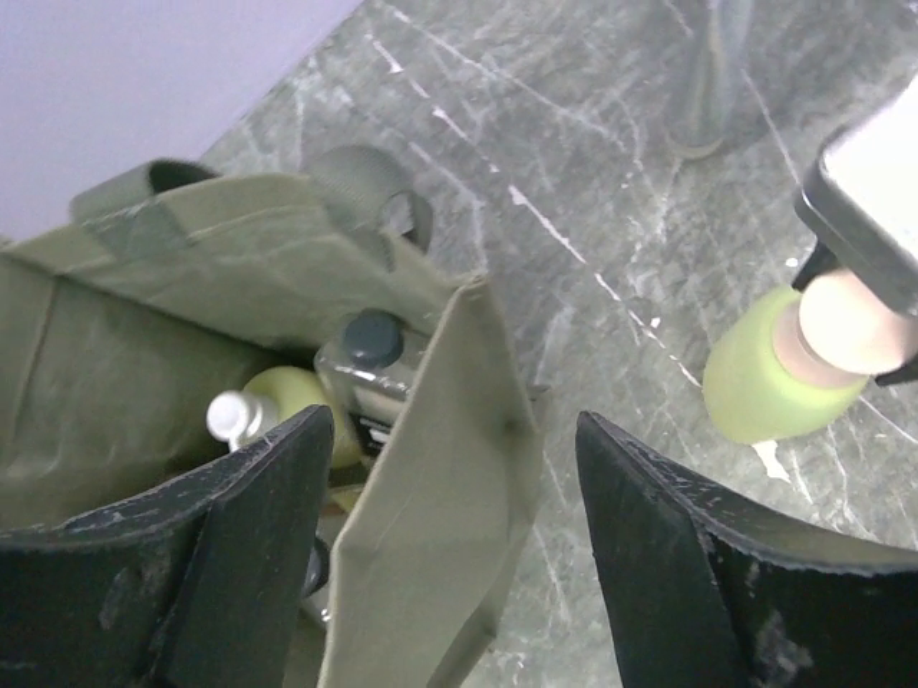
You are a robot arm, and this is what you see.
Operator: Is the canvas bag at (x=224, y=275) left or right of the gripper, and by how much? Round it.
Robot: From here, 13 cm left.
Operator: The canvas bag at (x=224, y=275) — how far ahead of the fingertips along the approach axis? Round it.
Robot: About 14 cm along the axis.
